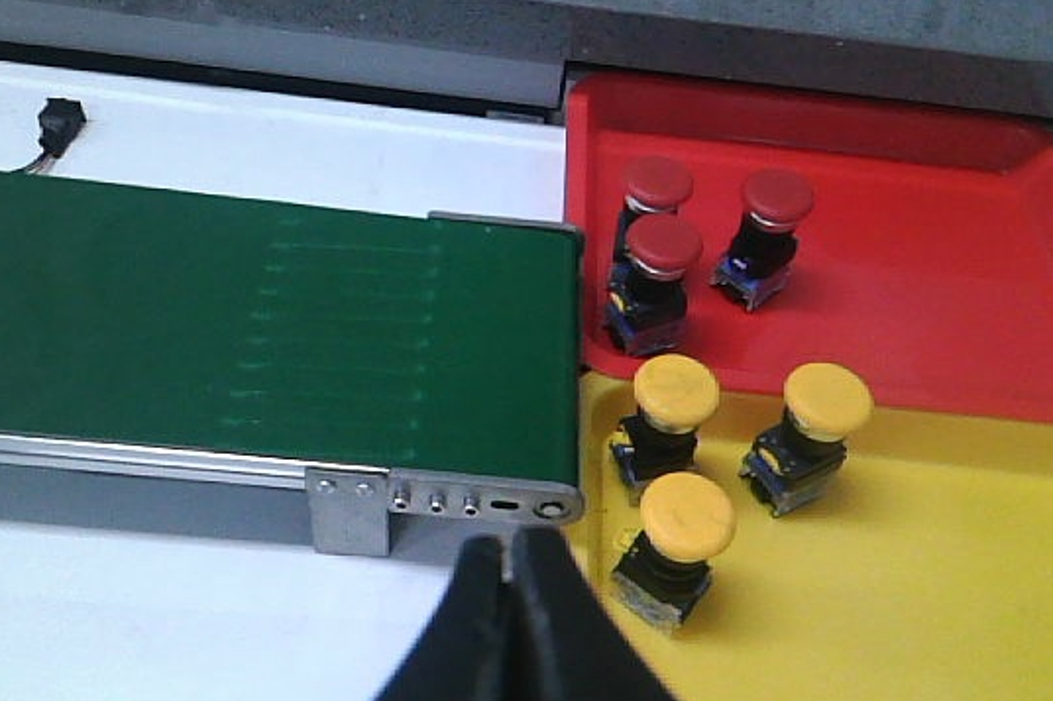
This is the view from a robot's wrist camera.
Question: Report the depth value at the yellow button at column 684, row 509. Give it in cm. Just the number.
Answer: 38.3

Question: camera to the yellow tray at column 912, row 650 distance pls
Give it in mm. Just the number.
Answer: 432

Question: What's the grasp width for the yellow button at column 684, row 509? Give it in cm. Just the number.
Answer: 3.6

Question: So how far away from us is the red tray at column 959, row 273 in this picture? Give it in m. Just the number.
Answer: 0.591

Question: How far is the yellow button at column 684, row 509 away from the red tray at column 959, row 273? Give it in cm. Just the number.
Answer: 31.1

